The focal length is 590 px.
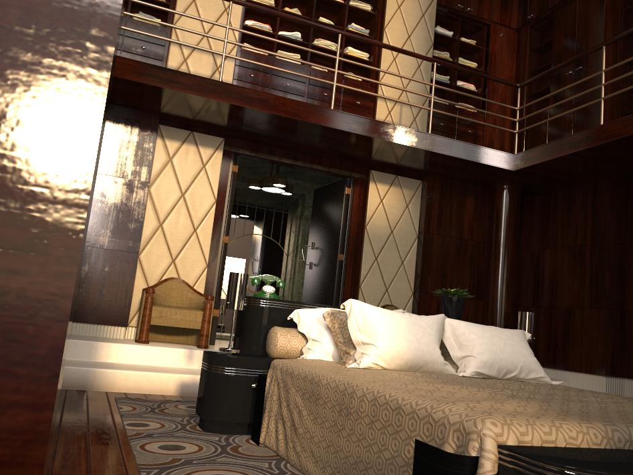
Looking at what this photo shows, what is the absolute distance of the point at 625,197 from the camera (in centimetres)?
560

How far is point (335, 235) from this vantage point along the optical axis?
6.02m

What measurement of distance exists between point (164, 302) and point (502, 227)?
3348mm

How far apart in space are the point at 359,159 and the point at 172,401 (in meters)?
3.13

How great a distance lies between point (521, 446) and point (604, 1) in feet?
18.7

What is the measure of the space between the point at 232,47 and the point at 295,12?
0.88 meters

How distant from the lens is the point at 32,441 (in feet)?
1.90

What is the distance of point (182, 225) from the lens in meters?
5.20

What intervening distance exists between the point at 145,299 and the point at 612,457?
3825 mm

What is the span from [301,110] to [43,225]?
14.6ft

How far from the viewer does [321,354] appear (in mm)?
2800

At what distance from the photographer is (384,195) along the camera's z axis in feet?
19.6

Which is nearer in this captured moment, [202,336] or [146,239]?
[202,336]

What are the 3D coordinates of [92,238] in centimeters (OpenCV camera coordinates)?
(-182, 1, 483)

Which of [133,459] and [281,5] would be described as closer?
[133,459]

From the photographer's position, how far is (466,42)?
22.0ft

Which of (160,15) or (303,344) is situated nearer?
(303,344)

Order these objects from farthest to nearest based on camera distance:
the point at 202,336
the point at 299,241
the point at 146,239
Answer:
1. the point at 299,241
2. the point at 146,239
3. the point at 202,336

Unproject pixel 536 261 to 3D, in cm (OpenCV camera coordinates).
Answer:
(235, 25, 633)

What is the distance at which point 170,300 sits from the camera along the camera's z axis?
4967 mm

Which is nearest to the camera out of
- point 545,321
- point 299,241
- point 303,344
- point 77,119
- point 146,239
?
point 77,119

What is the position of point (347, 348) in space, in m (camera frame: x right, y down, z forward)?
(0.14, 0.50, 2.70)

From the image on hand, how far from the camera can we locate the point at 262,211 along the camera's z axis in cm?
749
